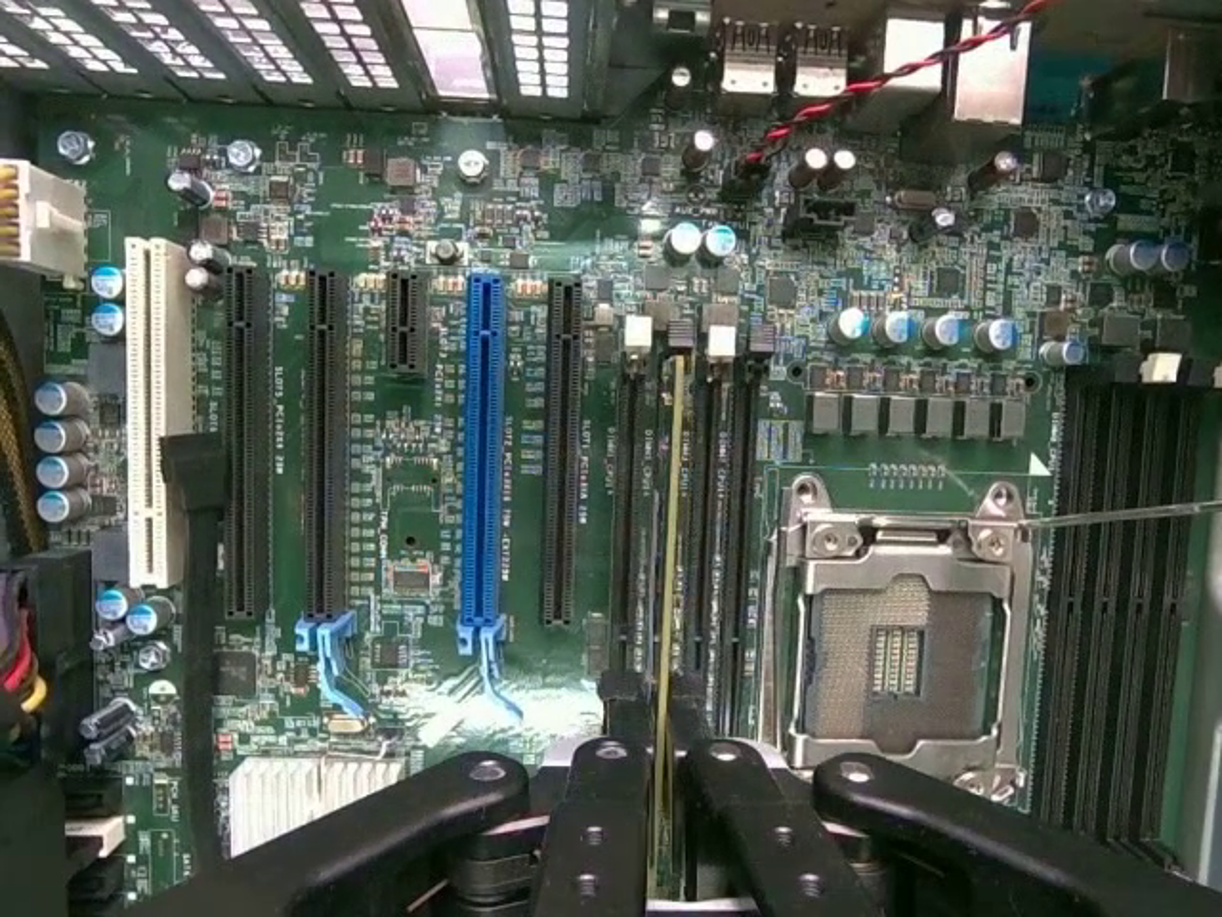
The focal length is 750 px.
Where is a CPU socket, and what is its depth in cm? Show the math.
Position in the image: (913, 602)
Opposite edges: (796, 633), (1025, 640)
Span in the image = sqrt((1025 - 796)**2 + (640 - 633)**2) = 229 px
Actual span ~ 6.7 cm
Depth = focal length * actual span / span in the image = 750 * 6.7 / 229 = 21.9 cm
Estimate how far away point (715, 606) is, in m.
0.20
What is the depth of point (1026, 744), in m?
0.22
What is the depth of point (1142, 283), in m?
0.21
